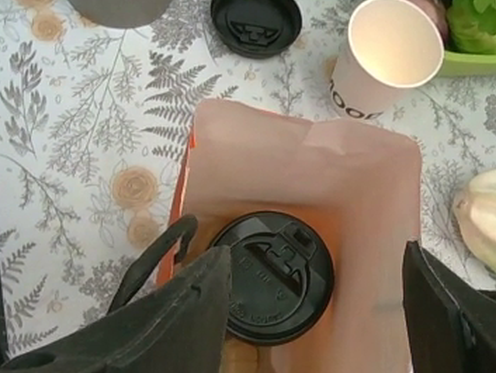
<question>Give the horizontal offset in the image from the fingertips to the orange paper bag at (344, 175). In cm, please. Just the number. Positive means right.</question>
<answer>+1.4</answer>
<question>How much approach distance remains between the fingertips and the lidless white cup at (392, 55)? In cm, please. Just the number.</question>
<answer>35.0</answer>
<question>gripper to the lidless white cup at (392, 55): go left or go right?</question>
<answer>right</answer>
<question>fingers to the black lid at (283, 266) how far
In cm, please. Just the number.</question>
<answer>22.1</answer>
